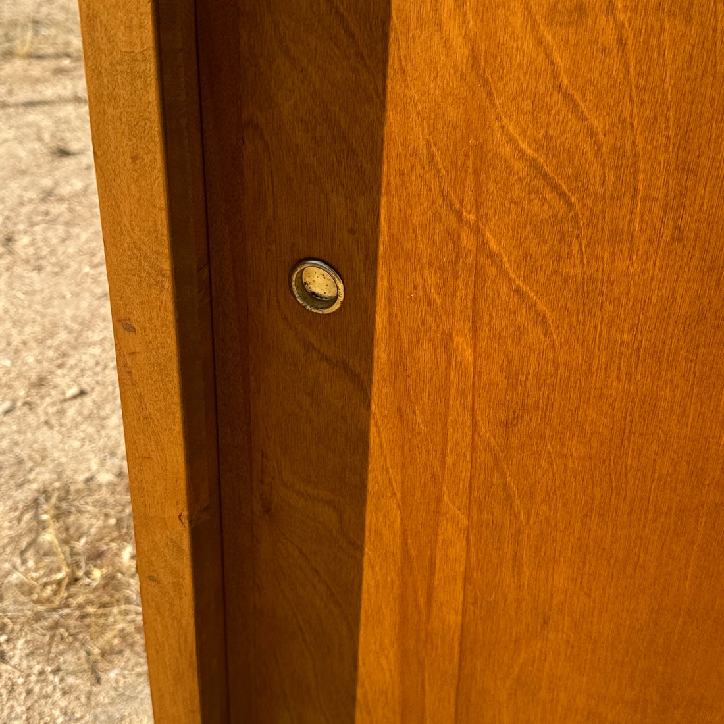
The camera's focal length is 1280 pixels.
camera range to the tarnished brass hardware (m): 0.45
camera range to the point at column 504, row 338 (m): 0.44
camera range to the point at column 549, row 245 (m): 0.42
